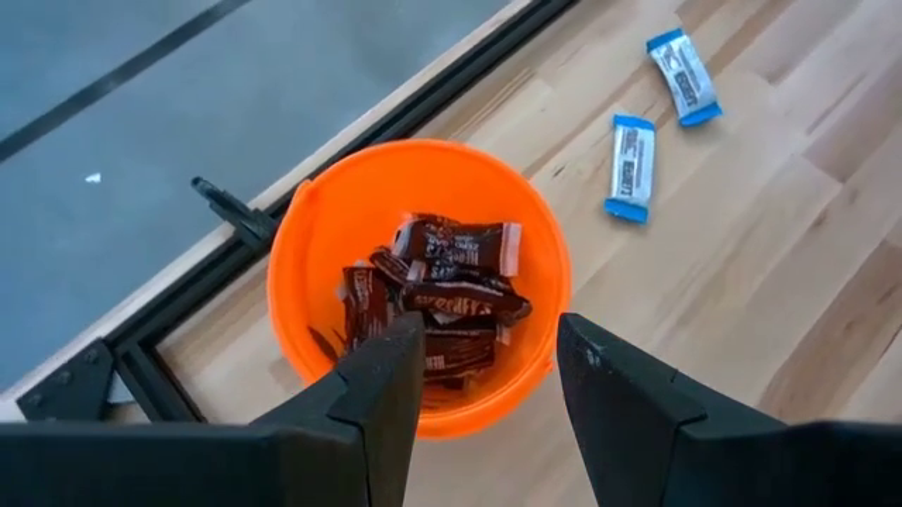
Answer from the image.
Prompt: Suppose the dark brown candy at pixel 461,297 stays put and the candy bar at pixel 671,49 gets nudged away from it. Seen from the camera, does the candy bar slide right or left?
Response: Right

Prompt: Would the candy bar appear on the right or left if this photo were shown mirrored?
Response: Left

Prompt: Making a collage where they overlap and the real depth order is kept, which of the dark brown candy at pixel 461,297 or the candy bar goes in front?
Response: The dark brown candy

Prompt: Of the statements the orange cup is nearer or the candy bar is nearer, regarding closeness to the lens, which one is an error?
Response: The candy bar is nearer

